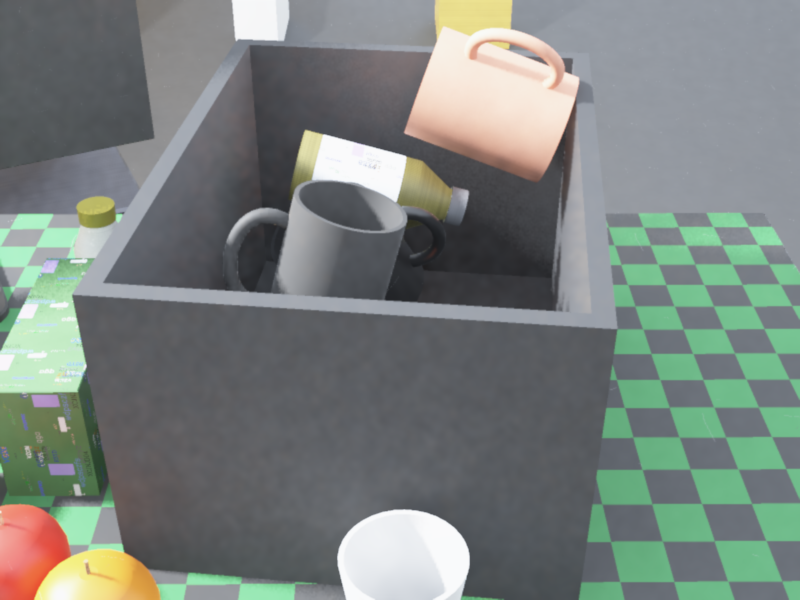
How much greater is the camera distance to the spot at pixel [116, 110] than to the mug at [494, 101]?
roughly 17.5 centimeters
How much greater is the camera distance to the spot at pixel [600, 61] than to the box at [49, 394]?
roughly 317.5 centimeters
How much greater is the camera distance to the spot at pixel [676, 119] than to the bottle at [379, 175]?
roughly 264.3 centimeters
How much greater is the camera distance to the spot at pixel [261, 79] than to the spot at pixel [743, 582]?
roughly 22.1 centimeters
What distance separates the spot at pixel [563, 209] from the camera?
roughly 89.8 centimeters
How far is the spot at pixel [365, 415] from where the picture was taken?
roughly 62.4 centimeters
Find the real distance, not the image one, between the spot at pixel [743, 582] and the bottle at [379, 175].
roughly 39.6 centimeters
